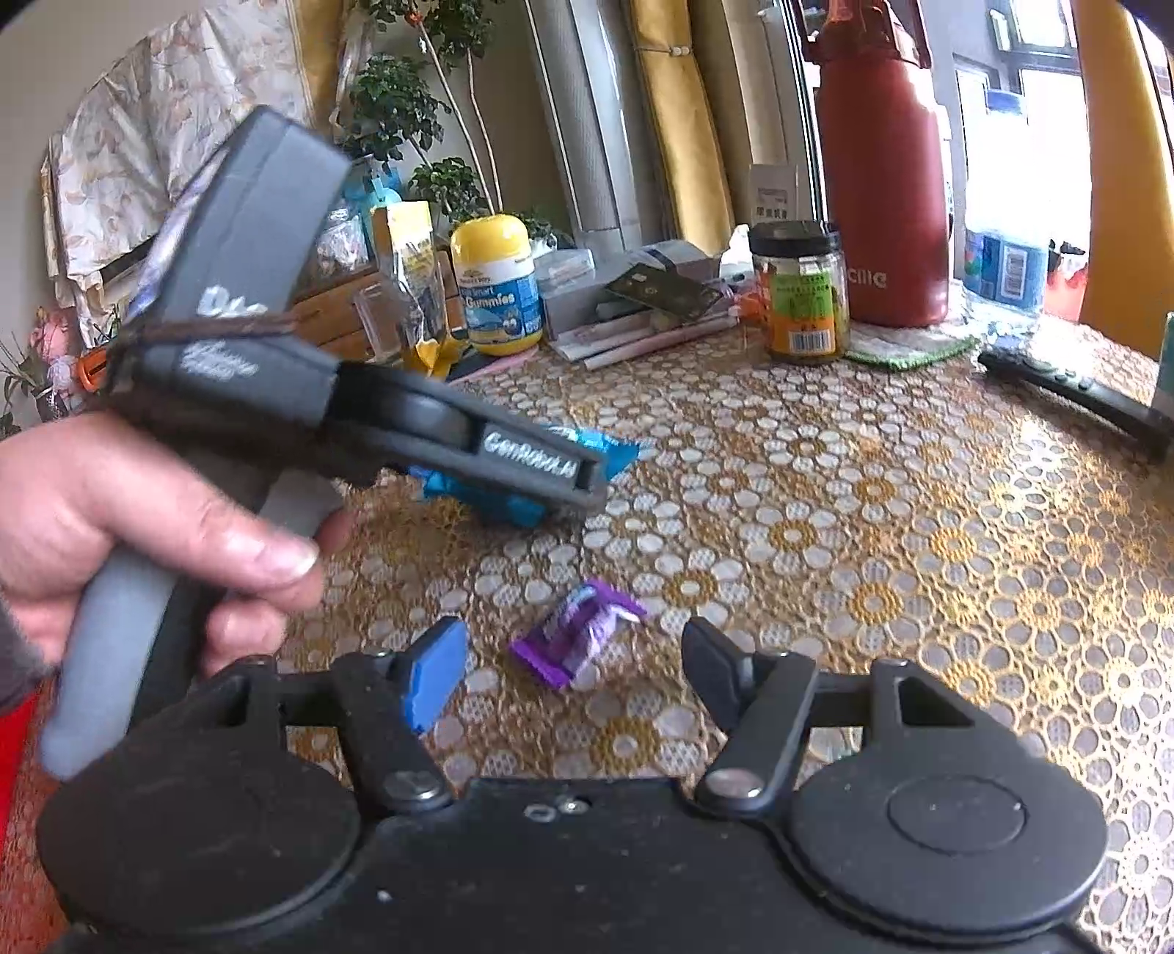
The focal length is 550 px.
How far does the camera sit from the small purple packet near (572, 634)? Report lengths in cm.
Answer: 17 cm
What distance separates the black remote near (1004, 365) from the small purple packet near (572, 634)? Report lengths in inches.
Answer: 12 in
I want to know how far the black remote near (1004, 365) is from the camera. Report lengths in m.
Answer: 0.26 m
